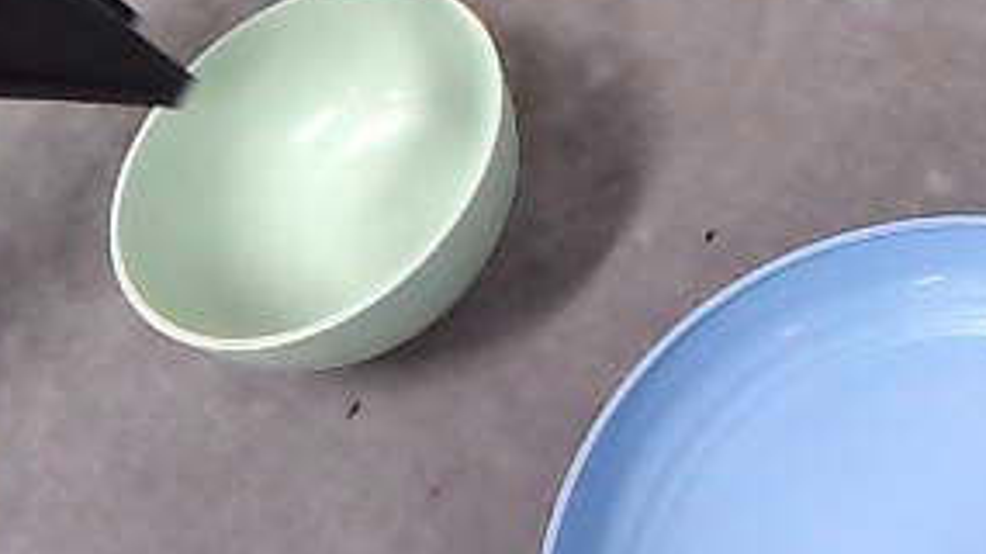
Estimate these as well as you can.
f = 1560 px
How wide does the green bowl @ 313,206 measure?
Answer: 13.3 cm
